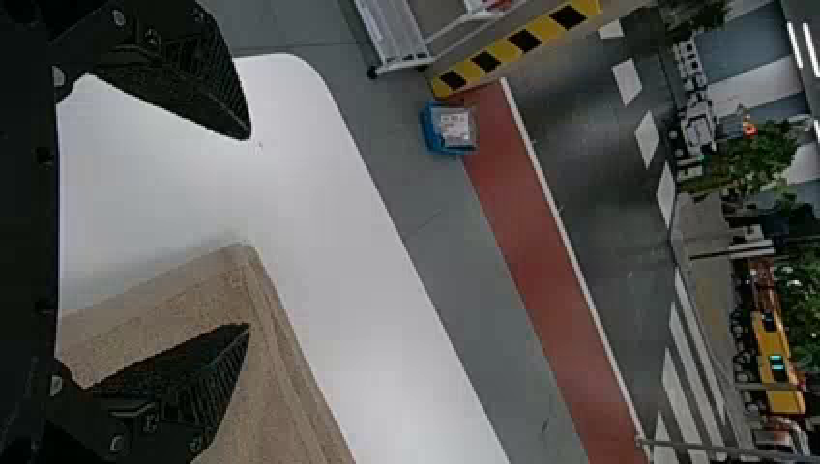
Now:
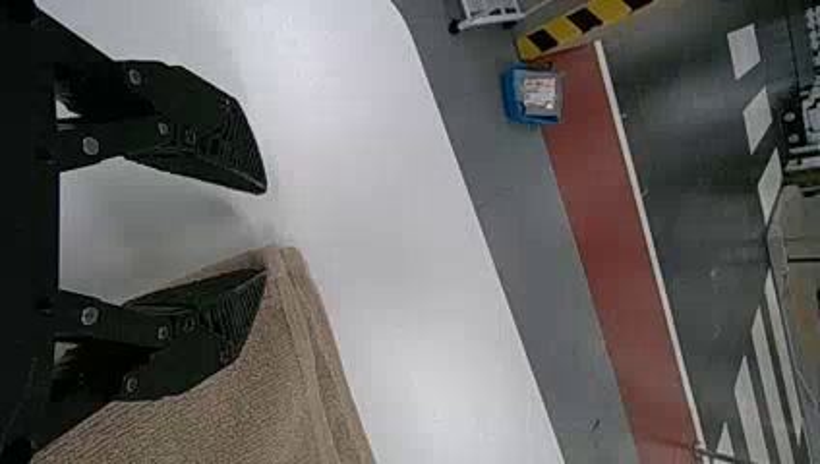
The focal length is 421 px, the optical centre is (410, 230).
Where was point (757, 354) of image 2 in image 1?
[677, 345]
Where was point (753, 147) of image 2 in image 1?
[647, 163]
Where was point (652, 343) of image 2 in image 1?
[585, 345]
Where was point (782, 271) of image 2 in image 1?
[686, 268]
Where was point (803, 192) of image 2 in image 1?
[694, 198]
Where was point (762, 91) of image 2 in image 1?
[648, 114]
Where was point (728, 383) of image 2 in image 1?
[655, 375]
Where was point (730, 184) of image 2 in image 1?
[632, 196]
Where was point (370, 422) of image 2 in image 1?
[321, 377]
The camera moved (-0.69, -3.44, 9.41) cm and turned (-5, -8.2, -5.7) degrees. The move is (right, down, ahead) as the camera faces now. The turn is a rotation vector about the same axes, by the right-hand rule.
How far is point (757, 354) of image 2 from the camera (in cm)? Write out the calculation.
In image 1: (677, 345)
Lens distortion: small
Corrected for the turn = (677, 345) rotated by (5, 8.2, 5.7) degrees = (750, 347)
Shift in x = 750 - 757 = -7 px, too small to triangulate
Estimated depth ≈ 414.5 cm
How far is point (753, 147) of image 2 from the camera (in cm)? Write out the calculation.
In image 1: (647, 163)
Lens distortion: small
Corrected for the turn = (647, 163) rotated by (5, 8.2, 5.7) degrees = (747, 146)
Shift in x = 747 - 753 = -6 px, too small to triangulate
Estimated depth ≈ 516.2 cm
